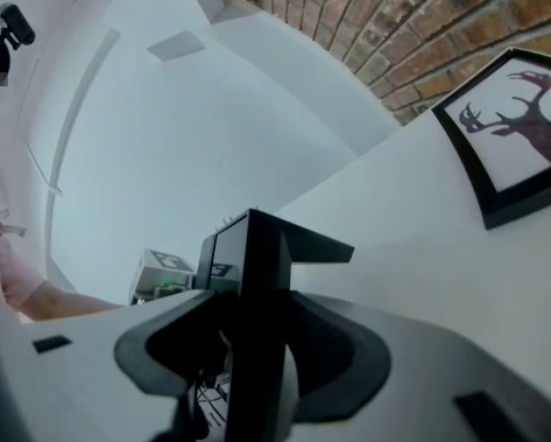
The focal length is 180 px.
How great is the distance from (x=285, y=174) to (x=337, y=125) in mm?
289

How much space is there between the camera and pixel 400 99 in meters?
0.409

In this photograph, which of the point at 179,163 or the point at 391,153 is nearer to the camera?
the point at 391,153

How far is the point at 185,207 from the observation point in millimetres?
790

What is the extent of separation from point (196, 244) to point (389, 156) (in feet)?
2.881

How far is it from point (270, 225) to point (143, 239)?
1.077 meters

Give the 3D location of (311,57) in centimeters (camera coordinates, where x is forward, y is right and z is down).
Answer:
(45.4, 14.5, -54.8)

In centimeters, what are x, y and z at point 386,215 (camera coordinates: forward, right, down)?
(23.7, 15.9, -0.5)

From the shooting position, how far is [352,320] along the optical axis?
7.0cm

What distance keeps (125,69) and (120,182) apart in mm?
662

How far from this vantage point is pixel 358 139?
1.828 feet

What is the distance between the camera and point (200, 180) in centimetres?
74.8

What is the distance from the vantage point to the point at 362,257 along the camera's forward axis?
249 mm

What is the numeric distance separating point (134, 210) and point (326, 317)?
3.594 ft

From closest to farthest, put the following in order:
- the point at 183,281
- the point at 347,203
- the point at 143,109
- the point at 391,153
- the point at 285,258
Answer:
the point at 285,258 → the point at 183,281 → the point at 391,153 → the point at 347,203 → the point at 143,109

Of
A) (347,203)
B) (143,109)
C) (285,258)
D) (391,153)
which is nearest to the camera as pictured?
(285,258)

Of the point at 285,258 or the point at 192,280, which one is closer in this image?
the point at 285,258

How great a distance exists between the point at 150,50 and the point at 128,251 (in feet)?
3.749

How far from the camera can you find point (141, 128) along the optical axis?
25.81 inches

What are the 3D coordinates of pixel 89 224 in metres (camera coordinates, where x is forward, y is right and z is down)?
(0.842, -1.313, 0.067)

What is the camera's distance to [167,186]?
0.756 m

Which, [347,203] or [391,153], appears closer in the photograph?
[391,153]

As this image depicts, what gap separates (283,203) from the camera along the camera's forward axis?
0.783 m
